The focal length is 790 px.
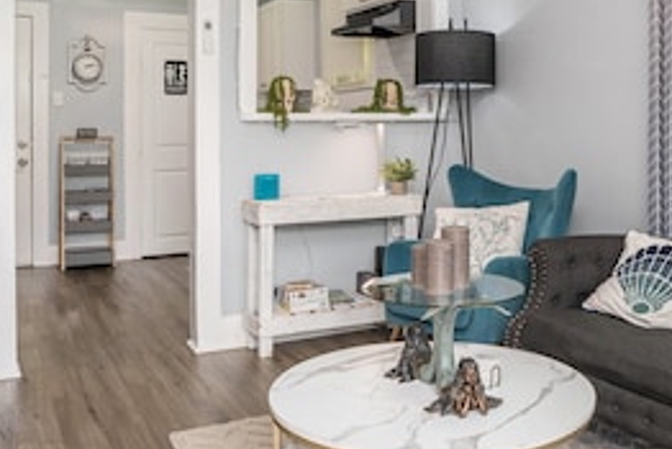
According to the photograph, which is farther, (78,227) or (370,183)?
(78,227)

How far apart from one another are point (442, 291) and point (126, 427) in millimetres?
1761

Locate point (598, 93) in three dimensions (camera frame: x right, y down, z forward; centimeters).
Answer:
(129, -64, 371)

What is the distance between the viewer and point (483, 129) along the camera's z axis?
465 cm

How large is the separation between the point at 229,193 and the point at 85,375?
113cm

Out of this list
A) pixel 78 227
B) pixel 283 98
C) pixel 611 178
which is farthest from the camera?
pixel 78 227

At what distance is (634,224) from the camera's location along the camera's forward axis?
354 centimetres

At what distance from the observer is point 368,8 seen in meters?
5.43

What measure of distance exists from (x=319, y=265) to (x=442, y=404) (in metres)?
2.80

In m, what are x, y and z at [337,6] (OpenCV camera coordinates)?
(0.02, -1.69, 6.06)

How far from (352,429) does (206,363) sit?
2.39 m

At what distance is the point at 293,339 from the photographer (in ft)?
14.9

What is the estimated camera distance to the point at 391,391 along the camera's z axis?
2.15 m

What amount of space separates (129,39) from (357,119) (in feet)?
11.5

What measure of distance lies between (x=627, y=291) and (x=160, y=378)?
87.6 inches

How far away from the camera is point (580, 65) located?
3810 mm

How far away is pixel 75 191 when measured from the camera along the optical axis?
7.11 metres

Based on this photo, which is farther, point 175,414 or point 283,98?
point 283,98

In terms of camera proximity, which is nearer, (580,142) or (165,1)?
(580,142)

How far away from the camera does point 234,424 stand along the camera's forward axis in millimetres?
3297

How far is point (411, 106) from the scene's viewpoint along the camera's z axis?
16.0 feet

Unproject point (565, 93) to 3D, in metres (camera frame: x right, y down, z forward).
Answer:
(1.19, -0.68, 3.93)

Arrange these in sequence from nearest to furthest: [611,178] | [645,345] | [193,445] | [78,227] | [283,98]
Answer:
[645,345] → [193,445] → [611,178] → [283,98] → [78,227]
